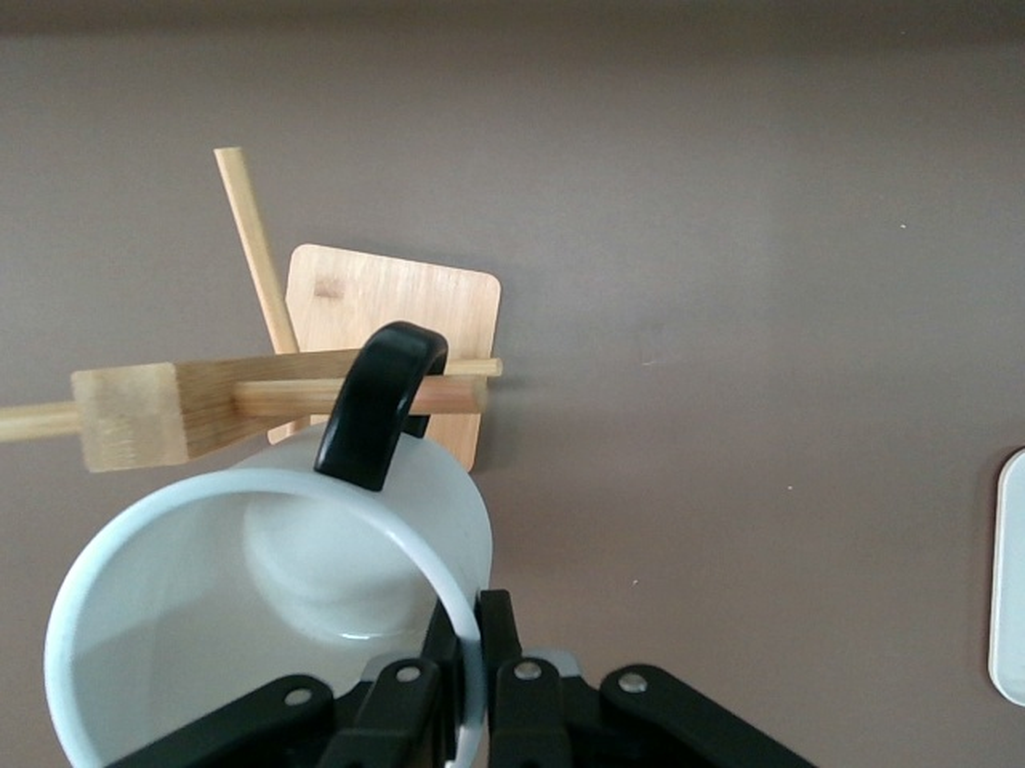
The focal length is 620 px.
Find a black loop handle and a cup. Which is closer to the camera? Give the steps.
Black loop handle: pixel (369, 420), depth ≈ 13.3 cm
Cup: pixel (305, 559), depth ≈ 19.7 cm
Comparison: 13.3 < 19.7
Closer: black loop handle
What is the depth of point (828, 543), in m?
0.506
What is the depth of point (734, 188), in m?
0.479
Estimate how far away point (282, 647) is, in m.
0.192
